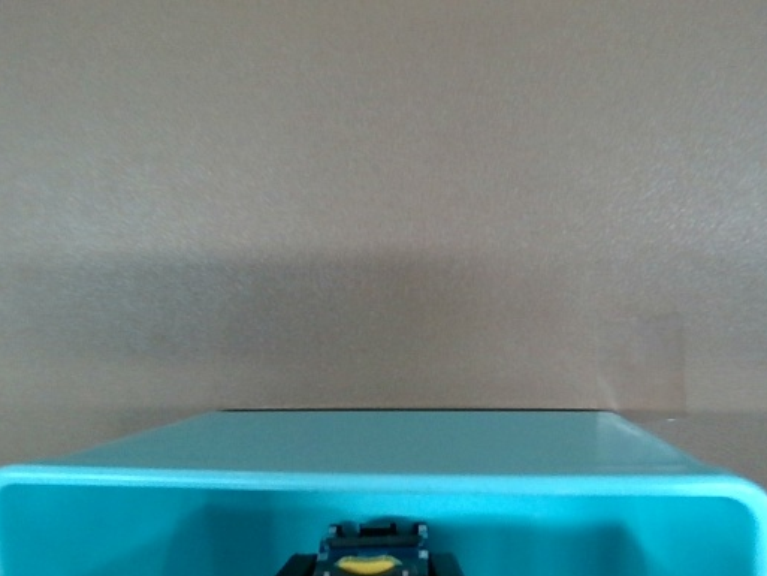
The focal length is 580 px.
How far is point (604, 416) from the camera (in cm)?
15.8
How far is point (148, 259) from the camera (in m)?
0.171
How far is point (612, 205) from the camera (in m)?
0.153
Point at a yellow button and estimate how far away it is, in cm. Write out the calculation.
Pixel: (353, 564)
Endpoints: (338, 567), (398, 564)
Apparent span = √((398 − 338)² + (567 − 564)²) = 60 px
True span ≈ 1.4 cm
Depth = focal length × true span ÷ apparent span = 580 × 1.4 ÷ 60 = 13.5 cm
